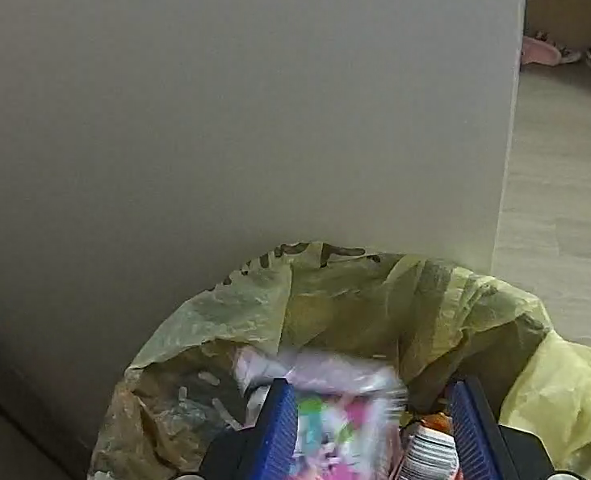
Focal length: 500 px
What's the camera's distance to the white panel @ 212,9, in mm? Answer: The depth is 188 mm.
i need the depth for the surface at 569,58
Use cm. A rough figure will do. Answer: Depth: 160 cm.
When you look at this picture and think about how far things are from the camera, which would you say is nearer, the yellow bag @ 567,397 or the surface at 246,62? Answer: Should be the yellow bag @ 567,397.
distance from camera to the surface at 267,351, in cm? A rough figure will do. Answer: Around 25 cm.
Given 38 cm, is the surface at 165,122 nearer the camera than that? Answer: yes
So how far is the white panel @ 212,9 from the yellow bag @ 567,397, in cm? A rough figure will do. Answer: My estimate is 21 cm.
